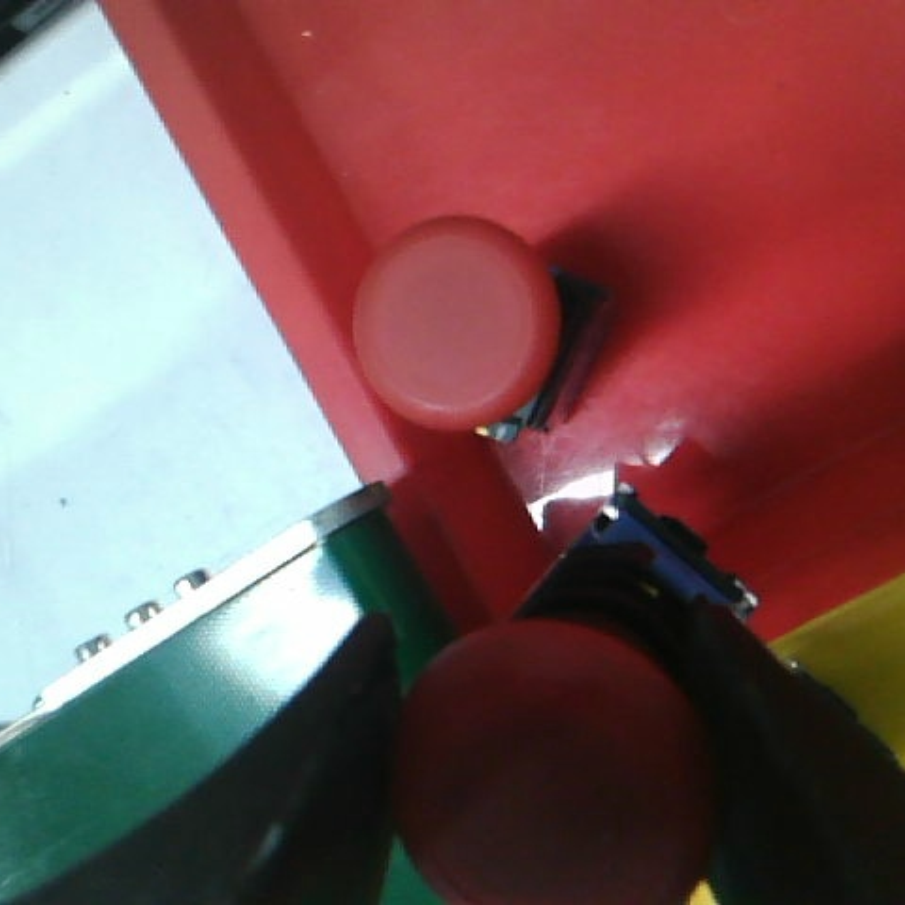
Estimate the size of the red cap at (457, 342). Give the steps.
Real span ≈ 3.8 cm
Edge pixels: (457, 217), (457, 428)
Span in the image = 428 − 217 = 211 px
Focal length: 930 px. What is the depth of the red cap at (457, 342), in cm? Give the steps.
Depth = focal length × real span / span in the image = 930 × 3.8 / 211 = 16.7 cm
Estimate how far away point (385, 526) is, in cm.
18.7
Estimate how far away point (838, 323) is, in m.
0.222
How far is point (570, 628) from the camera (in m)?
0.101
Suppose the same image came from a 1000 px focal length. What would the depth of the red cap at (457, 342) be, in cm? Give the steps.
Depth = focal length × real span / span in the image = 1000 × 3.8 / 211 = 18.0 cm
